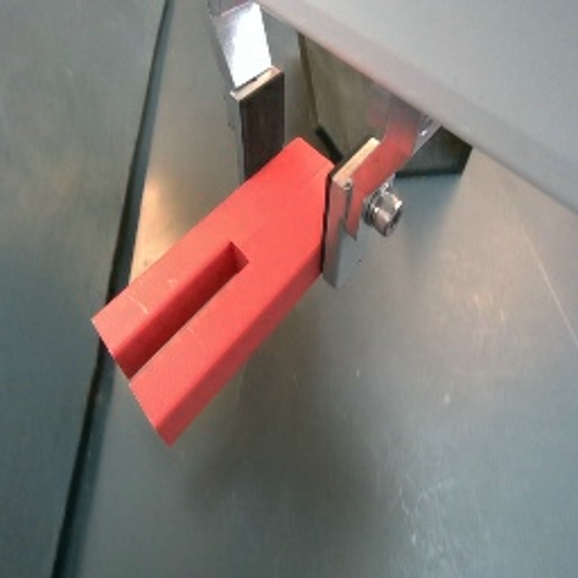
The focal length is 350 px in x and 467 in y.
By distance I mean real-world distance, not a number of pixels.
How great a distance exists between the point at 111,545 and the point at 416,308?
17.0 centimetres

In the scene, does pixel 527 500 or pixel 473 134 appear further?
pixel 527 500

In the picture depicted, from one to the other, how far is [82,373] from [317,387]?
11.3cm

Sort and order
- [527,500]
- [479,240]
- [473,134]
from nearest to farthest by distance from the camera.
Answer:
[473,134] → [527,500] → [479,240]

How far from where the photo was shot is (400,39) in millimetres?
68

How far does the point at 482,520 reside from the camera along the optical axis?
14.8 centimetres

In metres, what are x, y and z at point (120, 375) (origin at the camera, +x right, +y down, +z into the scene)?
(-0.083, 0.034, 0.180)

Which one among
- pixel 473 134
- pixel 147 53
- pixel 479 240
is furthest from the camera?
pixel 147 53

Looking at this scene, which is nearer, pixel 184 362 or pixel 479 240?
pixel 184 362

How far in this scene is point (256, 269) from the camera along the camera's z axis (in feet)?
0.440

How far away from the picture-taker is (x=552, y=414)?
0.551ft

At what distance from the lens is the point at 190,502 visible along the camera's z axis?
0.503 ft

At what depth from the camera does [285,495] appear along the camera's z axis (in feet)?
0.505

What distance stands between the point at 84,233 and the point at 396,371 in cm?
17.6

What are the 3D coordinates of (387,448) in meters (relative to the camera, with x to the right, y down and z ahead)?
(0.048, 0.055, 0.162)

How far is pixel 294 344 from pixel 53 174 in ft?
0.488

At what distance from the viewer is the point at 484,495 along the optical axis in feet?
0.501

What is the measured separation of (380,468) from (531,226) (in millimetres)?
157

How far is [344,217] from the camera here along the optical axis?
0.120 metres

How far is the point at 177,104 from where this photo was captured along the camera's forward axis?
280mm

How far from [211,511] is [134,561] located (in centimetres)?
3.3

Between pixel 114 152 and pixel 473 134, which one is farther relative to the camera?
pixel 114 152

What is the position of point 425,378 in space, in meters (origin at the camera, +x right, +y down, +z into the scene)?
(0.072, 0.034, 0.177)
